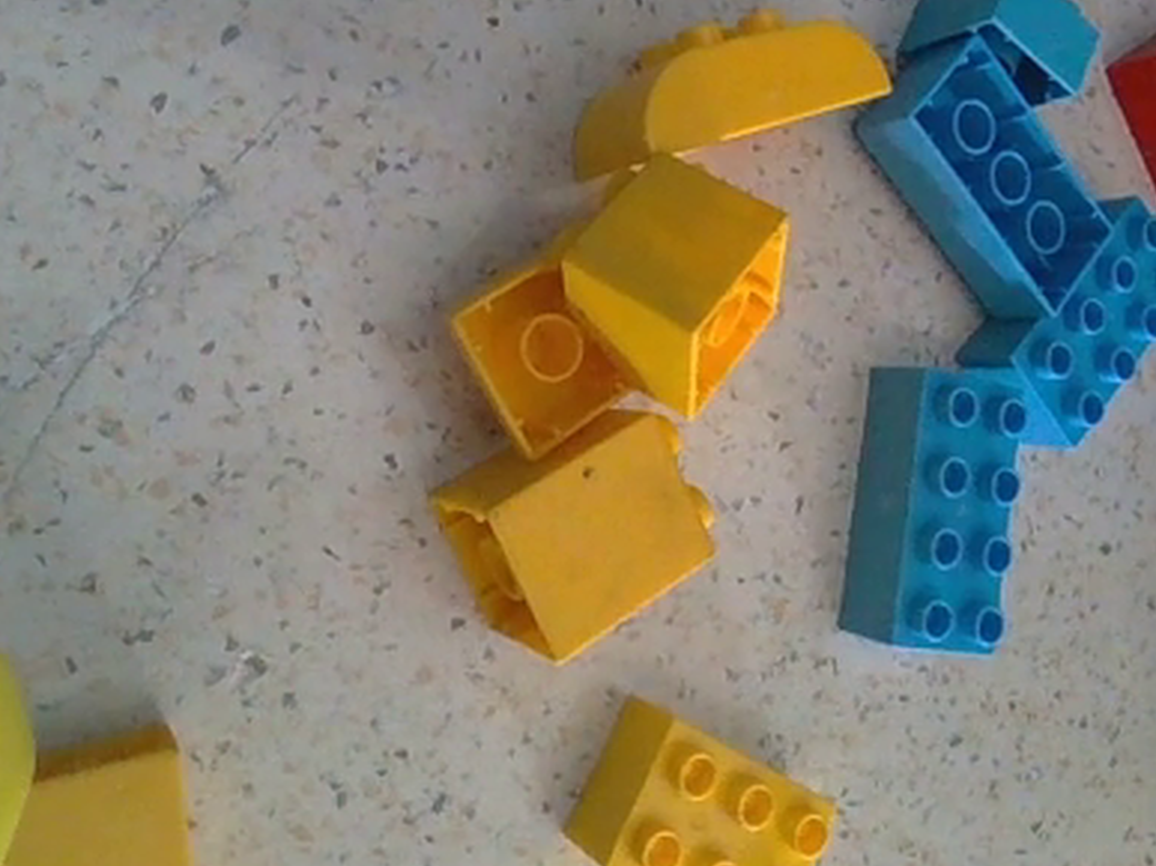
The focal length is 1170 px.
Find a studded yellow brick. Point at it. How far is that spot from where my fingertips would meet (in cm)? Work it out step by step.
Where the fingertips would meet: at (598, 721), depth: about 9.3 cm
Studded yellow brick: at (706, 88), depth: about 22.8 cm
Forward = object depth - fingertip depth = 22.8 - 9.3 = 13.5 cm
Right of the fingertips: about 2.3 cm
Down from the fingertips: about -7.5 cm
Total distance = sqrt(forward^2 + right^2 + down^2) = sqrt(13.5^2 + 2.3^2 + (-7.5)^2) = 15.6 cm
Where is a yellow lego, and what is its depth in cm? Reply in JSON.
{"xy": [679, 816], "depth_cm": 23.1}
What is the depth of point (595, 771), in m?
0.243
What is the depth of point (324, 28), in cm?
22.7
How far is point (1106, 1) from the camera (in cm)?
32.7
